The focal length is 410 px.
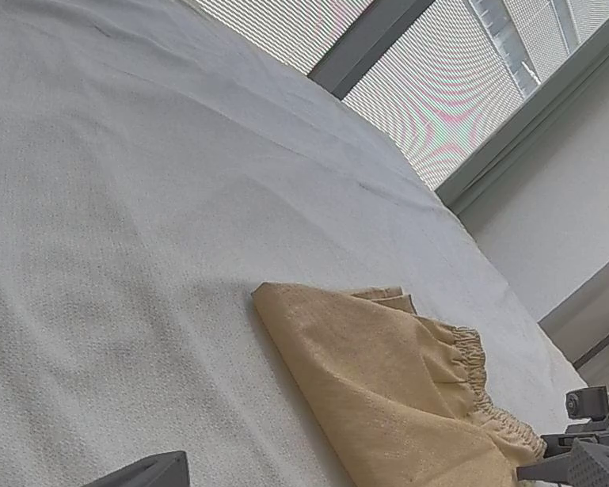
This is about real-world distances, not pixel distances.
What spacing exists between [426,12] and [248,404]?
1535 mm

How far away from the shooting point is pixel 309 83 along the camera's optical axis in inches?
48.84

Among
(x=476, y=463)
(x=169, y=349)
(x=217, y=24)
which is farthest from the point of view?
(x=217, y=24)

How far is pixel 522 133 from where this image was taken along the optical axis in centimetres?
188.1

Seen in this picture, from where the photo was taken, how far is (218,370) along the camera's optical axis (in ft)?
0.769

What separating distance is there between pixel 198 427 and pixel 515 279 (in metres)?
2.053

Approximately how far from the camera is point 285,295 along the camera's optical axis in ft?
0.928

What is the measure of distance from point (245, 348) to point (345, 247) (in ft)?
0.814

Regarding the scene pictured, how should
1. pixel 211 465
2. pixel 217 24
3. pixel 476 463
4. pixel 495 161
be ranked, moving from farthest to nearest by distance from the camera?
pixel 495 161
pixel 217 24
pixel 476 463
pixel 211 465

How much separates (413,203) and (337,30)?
785 mm

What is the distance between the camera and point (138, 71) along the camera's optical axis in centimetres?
44.2

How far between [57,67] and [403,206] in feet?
2.331

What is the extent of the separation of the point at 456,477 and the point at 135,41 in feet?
1.944

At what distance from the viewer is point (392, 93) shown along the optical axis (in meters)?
1.578

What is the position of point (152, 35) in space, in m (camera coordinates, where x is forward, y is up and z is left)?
(0.566, 0.306, 0.233)

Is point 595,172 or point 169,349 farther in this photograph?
point 595,172

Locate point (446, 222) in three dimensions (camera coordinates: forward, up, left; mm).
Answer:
(1140, 64, -408)

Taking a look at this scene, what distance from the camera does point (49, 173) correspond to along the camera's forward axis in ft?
0.817

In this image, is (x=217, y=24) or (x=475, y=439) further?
(x=217, y=24)

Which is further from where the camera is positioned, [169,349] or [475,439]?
[475,439]

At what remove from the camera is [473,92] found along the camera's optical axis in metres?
1.719

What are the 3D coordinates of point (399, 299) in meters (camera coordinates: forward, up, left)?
(0.424, -0.060, -0.100)

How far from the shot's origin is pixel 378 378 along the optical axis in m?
0.295
